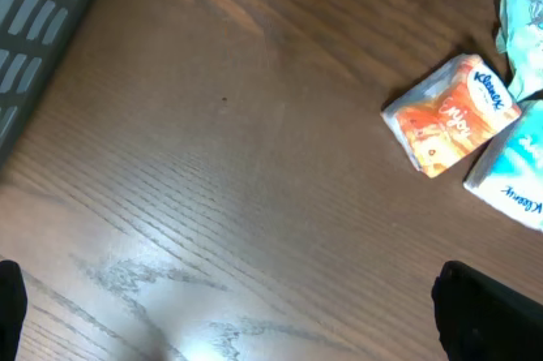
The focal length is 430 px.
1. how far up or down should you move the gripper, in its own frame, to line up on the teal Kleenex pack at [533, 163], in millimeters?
62 millimeters down
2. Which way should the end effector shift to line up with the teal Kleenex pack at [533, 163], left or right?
right
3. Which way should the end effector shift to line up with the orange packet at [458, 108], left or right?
right
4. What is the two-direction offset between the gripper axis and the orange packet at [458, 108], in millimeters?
151 millimeters right, 30 millimeters down
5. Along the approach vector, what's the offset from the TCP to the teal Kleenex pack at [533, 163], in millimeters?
167 millimeters
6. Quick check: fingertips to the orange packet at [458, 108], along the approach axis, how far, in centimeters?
18.2 centimeters
